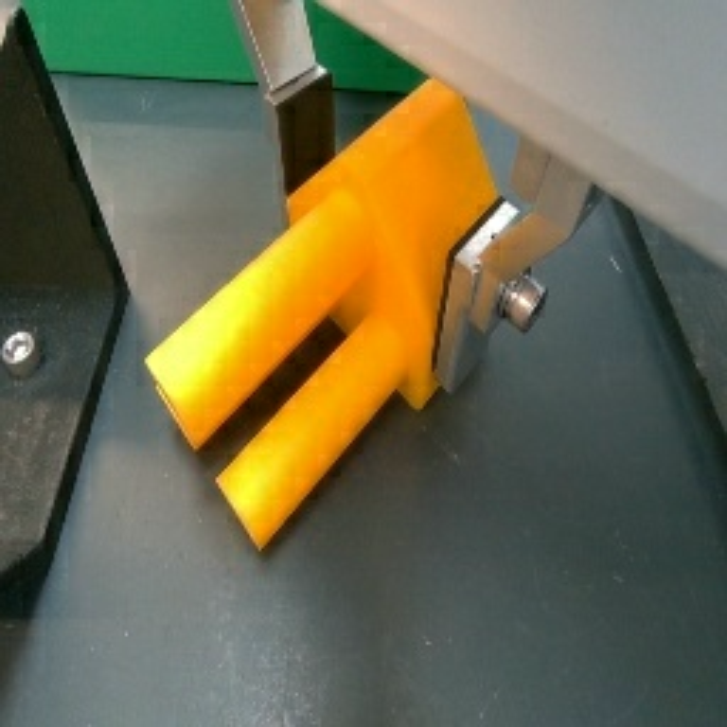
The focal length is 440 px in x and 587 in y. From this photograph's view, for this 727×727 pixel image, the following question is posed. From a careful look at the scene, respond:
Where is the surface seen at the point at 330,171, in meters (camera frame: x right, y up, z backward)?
(-0.007, 0.043, -0.133)

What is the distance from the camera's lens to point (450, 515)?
0.134m

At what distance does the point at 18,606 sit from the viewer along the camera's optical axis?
0.382 ft

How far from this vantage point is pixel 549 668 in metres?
0.116

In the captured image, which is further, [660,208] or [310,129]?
[310,129]

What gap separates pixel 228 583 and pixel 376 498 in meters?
0.046

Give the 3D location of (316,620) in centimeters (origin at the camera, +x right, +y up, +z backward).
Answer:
(-1.0, -5.2, -11.9)

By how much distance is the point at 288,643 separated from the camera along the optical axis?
0.380ft

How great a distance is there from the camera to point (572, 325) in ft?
0.565

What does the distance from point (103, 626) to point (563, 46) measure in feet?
0.454

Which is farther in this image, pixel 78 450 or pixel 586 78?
pixel 78 450

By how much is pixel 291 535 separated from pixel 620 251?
0.168 meters

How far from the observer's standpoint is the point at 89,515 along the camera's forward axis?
0.421 feet

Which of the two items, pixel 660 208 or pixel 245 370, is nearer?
pixel 660 208

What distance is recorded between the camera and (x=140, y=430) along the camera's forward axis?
142mm

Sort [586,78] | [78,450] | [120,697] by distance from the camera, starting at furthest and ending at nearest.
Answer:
[78,450], [120,697], [586,78]

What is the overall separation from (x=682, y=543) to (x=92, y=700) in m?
0.168

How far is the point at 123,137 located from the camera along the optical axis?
0.699 ft

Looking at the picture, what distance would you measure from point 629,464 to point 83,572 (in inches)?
6.63

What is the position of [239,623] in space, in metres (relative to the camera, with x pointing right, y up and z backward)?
(-0.031, -0.052, -0.117)

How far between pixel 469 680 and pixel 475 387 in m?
0.071

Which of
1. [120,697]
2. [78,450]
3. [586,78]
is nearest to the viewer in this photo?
[586,78]

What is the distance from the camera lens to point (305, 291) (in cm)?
12.3
